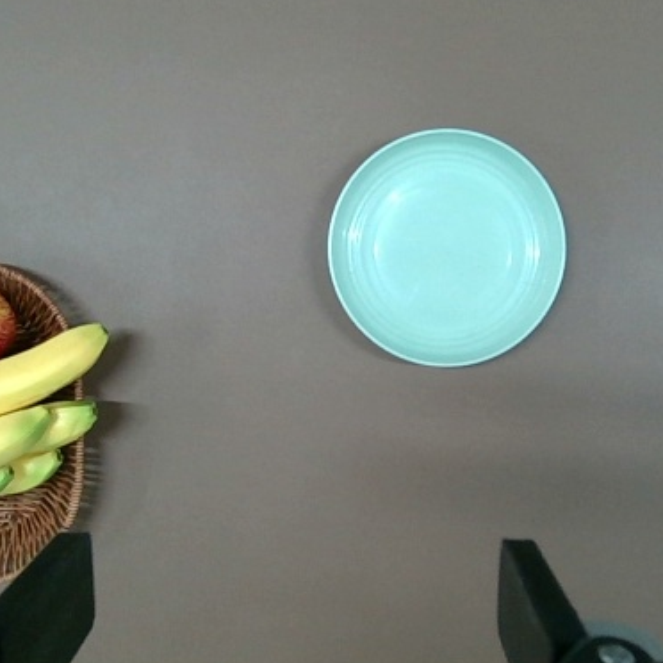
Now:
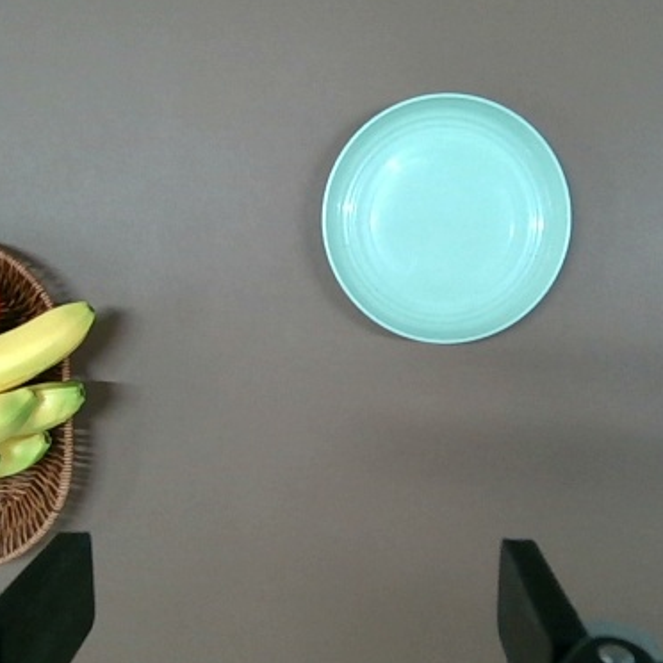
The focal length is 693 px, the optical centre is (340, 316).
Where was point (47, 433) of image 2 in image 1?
[59, 451]
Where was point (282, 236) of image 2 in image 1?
[289, 262]
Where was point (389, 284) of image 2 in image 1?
[391, 309]
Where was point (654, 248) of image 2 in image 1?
[646, 277]
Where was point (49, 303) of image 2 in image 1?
[64, 325]
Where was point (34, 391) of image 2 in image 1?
[49, 409]
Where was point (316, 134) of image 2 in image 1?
[322, 166]
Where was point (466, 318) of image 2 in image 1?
[465, 342]
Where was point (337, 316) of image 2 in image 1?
[341, 340]
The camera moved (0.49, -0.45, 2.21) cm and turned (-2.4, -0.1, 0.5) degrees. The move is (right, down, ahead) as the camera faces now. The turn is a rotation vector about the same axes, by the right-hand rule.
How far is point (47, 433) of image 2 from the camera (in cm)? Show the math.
In image 1: (59, 451)
Lens distortion: small
Without the rotation = (59, 451) rotated by (2.4, 0.1, -0.5) degrees = (64, 423)
Parallax in x = 64 - 47 = 17 px
Pixels from centre = 64 - 340 = -276 px
Depth = (focal length · move right - pixels from centre · move ahead) / parallax = (693 · 0.49 - (-276) · 2.21) / 17 = (339.57 - (-609.96)) / 17 = 949.53 / 17 = 55.9 cm
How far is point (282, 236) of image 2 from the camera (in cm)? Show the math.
In image 1: (289, 262)
Lens distortion: small
Without the rotation = (289, 262) rotated by (2.4, 0.1, -0.5) degrees = (289, 233)
Parallax in x = 289 - 282 = 7 px, too small to triangulate
Estimated depth ≈ 57.8 cm
